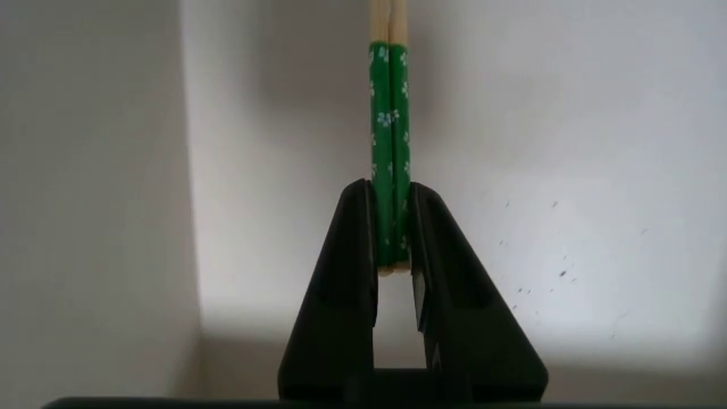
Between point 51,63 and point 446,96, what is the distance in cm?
16.1

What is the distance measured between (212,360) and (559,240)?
226mm

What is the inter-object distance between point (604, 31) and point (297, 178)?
0.170 metres

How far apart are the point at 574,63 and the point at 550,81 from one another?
13 millimetres

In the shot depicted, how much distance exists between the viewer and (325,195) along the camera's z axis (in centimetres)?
20.9

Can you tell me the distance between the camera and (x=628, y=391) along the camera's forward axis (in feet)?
0.757

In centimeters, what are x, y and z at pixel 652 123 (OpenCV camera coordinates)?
(14.8, -4.2, 18.8)

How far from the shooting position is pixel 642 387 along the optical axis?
0.229 meters

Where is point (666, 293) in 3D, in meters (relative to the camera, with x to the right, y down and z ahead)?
(0.176, 0.051, 0.212)

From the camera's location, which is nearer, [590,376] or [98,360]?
[98,360]

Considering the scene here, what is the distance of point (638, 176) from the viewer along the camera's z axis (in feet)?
0.649

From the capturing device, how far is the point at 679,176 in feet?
0.645

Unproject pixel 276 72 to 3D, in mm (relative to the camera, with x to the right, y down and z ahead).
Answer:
(-44, -69, 192)

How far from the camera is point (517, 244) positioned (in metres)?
0.209

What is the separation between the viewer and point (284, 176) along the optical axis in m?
0.207

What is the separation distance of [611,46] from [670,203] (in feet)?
0.306

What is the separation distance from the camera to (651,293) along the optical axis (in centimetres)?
21.3

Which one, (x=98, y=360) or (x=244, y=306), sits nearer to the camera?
(x=98, y=360)

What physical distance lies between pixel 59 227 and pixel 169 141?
0.230 ft

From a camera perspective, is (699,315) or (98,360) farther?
(699,315)

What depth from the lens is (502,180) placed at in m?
0.203
